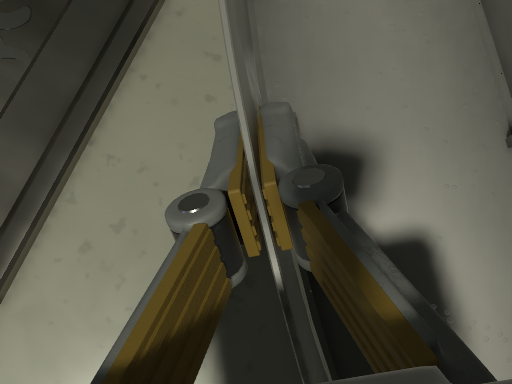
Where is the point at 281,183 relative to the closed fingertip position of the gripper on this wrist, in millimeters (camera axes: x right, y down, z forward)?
(5, 11, -46)

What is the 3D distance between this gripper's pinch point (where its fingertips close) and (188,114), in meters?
0.105

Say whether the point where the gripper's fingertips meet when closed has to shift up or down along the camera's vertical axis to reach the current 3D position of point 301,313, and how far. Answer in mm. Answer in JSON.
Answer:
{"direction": "down", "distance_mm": 54}

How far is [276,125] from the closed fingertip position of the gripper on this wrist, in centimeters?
1.7

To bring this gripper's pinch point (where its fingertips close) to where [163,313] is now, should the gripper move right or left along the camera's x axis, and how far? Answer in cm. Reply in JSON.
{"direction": "left", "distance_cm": 2.0}

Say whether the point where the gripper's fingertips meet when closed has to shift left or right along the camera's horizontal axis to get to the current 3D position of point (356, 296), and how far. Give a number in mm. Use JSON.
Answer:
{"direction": "right", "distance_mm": 18}

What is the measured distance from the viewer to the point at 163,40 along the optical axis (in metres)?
0.276

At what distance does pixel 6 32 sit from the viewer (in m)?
0.466

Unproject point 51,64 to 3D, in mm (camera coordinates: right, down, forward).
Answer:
(-113, -70, 265)

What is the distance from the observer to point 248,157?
146 millimetres

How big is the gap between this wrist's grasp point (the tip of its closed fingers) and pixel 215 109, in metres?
0.104

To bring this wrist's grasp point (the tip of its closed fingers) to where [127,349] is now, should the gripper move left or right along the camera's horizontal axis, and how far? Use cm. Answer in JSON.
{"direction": "left", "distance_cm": 2.5}

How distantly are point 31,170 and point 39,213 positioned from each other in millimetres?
25

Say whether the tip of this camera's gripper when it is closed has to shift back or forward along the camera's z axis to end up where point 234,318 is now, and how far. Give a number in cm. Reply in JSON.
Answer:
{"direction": "forward", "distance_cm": 6.8}

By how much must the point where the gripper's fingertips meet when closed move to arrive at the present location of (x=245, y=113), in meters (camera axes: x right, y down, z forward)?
(-0.005, -0.011, -0.024)

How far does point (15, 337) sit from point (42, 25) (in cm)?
34.8

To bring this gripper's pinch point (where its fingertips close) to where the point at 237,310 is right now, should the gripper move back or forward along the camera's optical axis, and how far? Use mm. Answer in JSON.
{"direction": "forward", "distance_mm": 69}

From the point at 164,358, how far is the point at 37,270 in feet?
0.552

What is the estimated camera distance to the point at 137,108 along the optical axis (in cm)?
26.4

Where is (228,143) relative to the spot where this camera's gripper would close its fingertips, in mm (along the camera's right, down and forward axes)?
(-10, -2, -17)
